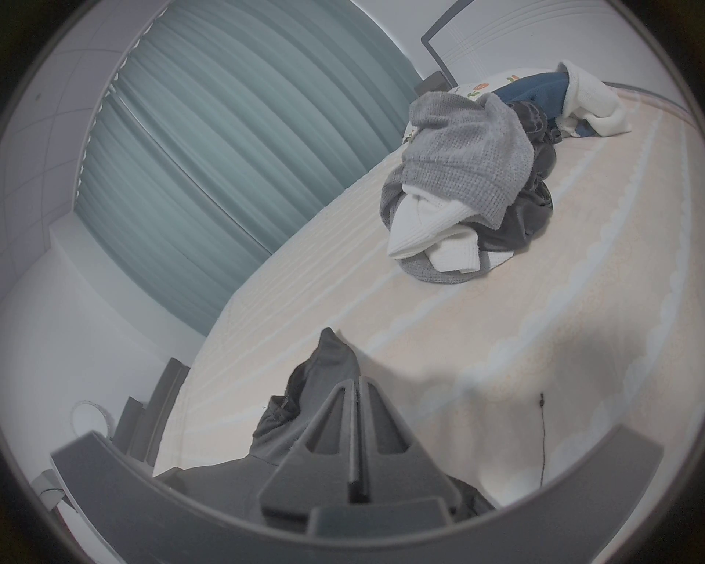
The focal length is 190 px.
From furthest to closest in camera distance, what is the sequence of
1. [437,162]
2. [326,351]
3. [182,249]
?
[182,249] → [326,351] → [437,162]

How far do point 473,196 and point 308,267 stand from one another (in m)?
0.42

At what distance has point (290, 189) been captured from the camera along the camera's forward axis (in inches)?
49.48

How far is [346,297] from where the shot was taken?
0.27 metres

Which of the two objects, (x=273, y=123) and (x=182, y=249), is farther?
(x=182, y=249)

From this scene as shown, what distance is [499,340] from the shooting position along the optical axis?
11.1 cm

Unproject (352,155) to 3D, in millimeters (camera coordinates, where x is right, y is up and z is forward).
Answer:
(4, 876, 1172)

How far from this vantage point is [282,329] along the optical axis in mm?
347

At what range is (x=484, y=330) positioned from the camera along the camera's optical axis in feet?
0.40

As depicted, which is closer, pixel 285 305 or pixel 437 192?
pixel 437 192

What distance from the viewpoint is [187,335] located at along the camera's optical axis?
5.944ft

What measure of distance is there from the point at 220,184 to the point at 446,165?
1643mm

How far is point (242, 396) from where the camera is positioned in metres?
0.28

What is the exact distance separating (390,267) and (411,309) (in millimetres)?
80

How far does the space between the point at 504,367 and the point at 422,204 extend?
0.464 feet

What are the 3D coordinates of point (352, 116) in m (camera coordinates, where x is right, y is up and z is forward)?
(0.004, 1.117, 1.032)

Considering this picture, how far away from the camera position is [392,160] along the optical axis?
70.9 cm

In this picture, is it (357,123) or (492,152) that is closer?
(492,152)

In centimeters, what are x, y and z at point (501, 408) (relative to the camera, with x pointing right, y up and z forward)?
(9.0, -7.6, 8.3)

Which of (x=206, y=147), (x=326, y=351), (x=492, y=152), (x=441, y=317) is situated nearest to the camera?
(x=492, y=152)

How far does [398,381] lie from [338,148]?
141.5 centimetres

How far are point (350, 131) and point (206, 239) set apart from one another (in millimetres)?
1444

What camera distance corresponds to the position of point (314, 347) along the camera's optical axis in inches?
9.59
